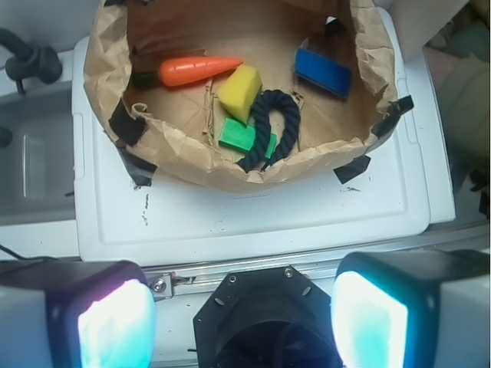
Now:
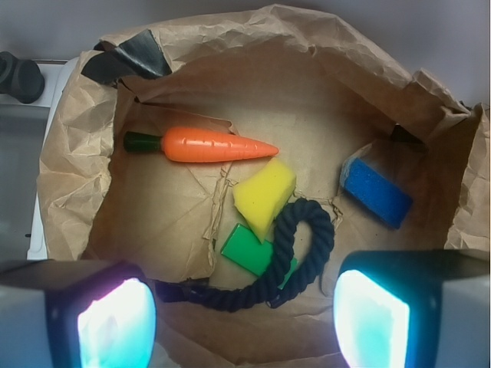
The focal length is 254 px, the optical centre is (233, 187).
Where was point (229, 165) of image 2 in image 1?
[211, 82]
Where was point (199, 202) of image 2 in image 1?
[194, 113]
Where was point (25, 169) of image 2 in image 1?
[56, 142]
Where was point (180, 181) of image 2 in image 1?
[178, 102]
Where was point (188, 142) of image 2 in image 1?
[177, 68]
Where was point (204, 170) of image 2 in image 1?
[193, 90]
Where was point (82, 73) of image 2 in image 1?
[105, 5]
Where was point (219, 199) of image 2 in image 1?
[209, 106]
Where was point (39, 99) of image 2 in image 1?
[60, 77]
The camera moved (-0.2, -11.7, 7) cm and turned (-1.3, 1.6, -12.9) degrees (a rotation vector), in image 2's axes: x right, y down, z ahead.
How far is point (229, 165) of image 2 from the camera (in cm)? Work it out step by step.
Match in image 1: (211, 82)
Lens distortion: small
Corrected for the turn = (211, 82) rotated by (1.3, -1.6, 12.9) degrees = (229, 72)
Shift in y = 72 − 165 = -93 px
Pixels from centre = 72 − 187 = -115 px
Depth = (focal length × move down − pixels from centre × move ahead) / shift = (254 × (-11.7) − (-115) × 7) / (-93) = (-2971.8 − (-805)) / (-93) = -2166.8 / (-93) = 23.3 cm
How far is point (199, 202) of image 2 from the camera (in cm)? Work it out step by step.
Match in image 1: (194, 113)
Lens distortion: small
Corrected for the turn = (194, 113) rotated by (1.3, -1.6, 12.9) degrees = (205, 99)
Shift in y = 99 − 202 = -103 px
Pixels from centre = 99 − 187 = -88 px
Depth = (focal length × move down − pixels from centre × move ahead) / shift = (254 × (-11.7) − (-88) × 7) / (-103) = (-2971.8 − (-616)) / (-103) = -2355.8 / (-103) = 22.9 cm
